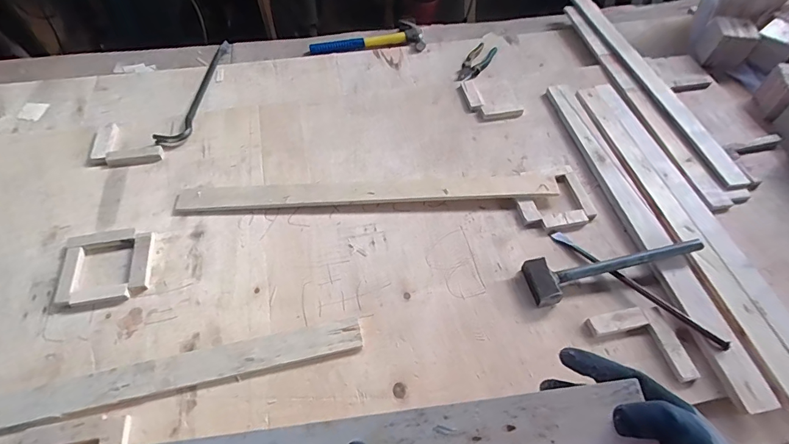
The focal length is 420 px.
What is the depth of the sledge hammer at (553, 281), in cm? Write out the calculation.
Opposite edges: (526, 282), (704, 247)
Actual size across the view ≈ 31.9 cm
Size in the image = √((704 − 526)² + (282 − 247)²) = 181 px
Distance = focal length × actual size ÷ size in the image = 420 × 31.9 ÷ 181 = 74.0 cm
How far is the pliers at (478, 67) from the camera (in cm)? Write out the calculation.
Opposite edges: (456, 80), (497, 47)
Actual size across the view ≈ 14.2 cm
Size in the image = √((497 − 456)² + (80 − 47)²) = 53 px
Distance = focal length × actual size ÷ size in the image = 420 × 14.2 ÷ 53 = 112.5 cm
